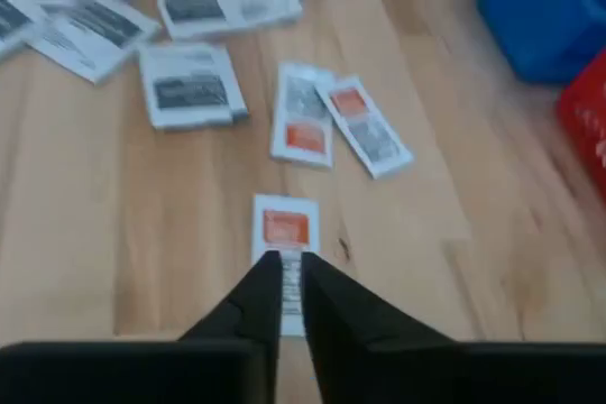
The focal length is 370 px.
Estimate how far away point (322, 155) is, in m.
0.192
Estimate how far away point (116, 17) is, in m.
0.205
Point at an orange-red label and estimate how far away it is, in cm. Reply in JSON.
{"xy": [304, 134], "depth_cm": 19.6}
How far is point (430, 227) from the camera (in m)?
0.185
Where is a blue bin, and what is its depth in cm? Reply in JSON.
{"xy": [551, 33], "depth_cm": 22.3}
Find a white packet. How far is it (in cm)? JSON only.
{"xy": [372, 136], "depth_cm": 20.4}
